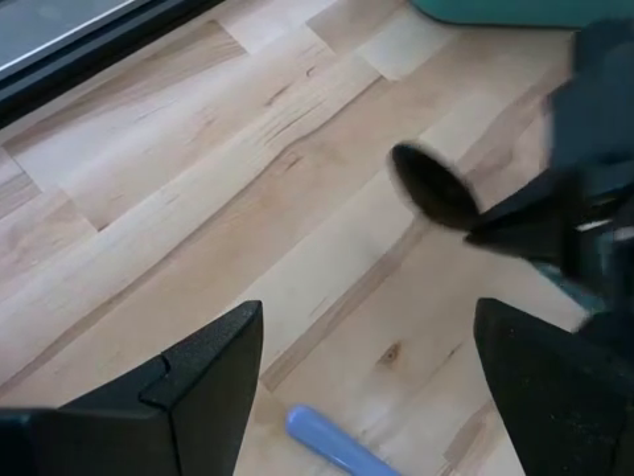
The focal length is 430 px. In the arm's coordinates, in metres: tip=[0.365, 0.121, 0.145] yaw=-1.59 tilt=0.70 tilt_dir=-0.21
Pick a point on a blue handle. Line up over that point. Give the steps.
Blue handle: pixel (334, 440)
Where the gripper would land: (307, 361)
Offset right in the image ≈ 0.015 m
Offset up in the image ≈ -0.044 m
Image right, in the arm's axes = (cos(yaw), sin(yaw)) = (cos(-1.59), sin(-1.59)) = (-0.019, -1.000)
Image up, in the arm's axes = (-sin(yaw), cos(yaw)) = (1.000, -0.019)
Move = offset right · image right + offset up · image up = 0.015 · (-0.019, -1.000) + (-0.044) · (1.000, -0.019) = (-0.044, -0.014) m
Goal = tip + move = (0.365, 0.121) + (-0.044, -0.014) = (0.321, 0.107) m
Distance to move = √((-0.044)² + (-0.014)²) = 0.046 m
Lined up already (within 0.02 m)? 0.046 ≥ 0.02, so no
